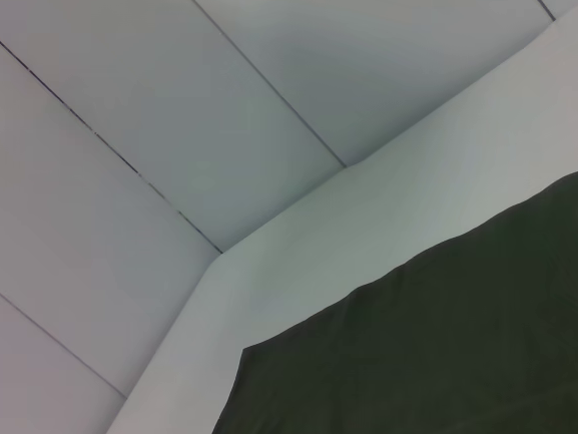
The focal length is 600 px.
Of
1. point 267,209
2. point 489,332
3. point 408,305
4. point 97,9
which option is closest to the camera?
point 489,332

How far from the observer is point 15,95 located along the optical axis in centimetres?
109.5

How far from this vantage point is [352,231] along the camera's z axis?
823 millimetres

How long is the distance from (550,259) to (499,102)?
368 mm

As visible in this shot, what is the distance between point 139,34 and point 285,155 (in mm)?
320

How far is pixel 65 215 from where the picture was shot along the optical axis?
1082 millimetres

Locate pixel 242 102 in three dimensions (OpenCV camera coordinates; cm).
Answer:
(-8.0, -19.8, 104.7)

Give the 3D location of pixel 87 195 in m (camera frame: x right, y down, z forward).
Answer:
(-0.372, -0.039, 1.128)

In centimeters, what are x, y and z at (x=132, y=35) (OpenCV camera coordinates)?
(-26.2, -30.4, 102.1)

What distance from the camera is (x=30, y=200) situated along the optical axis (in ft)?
3.43

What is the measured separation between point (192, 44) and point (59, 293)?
1.543 ft

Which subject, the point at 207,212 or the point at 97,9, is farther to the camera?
the point at 207,212

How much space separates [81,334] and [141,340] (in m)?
0.12

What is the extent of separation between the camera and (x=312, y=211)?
103.8 centimetres

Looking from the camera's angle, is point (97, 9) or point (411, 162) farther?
point (97, 9)

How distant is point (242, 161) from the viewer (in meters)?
1.12

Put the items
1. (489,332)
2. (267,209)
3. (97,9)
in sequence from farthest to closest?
(267,209), (97,9), (489,332)

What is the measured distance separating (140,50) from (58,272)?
0.40 metres

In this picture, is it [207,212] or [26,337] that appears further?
[207,212]

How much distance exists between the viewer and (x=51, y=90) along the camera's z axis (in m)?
1.14

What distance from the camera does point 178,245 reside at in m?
1.24

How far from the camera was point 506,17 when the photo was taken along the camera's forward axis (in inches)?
33.80

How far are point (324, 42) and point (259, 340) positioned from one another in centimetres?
47.1
